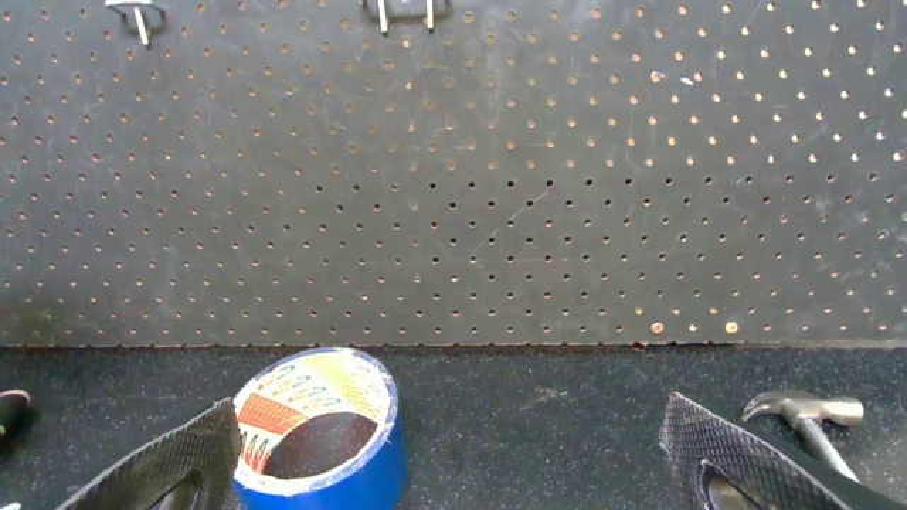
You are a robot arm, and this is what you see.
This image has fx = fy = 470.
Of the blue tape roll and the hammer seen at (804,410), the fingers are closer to the blue tape roll.
